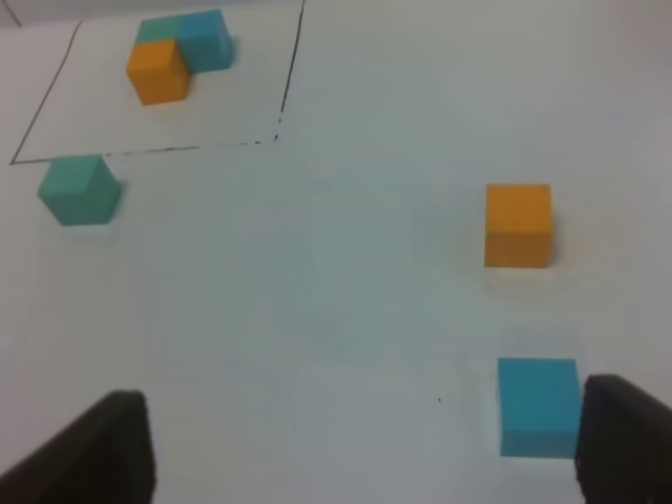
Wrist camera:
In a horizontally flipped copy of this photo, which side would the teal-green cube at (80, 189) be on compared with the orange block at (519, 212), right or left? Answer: Right.
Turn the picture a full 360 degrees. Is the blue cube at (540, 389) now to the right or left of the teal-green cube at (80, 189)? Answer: Right.
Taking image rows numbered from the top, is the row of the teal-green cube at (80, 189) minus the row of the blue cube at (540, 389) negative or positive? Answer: Negative.
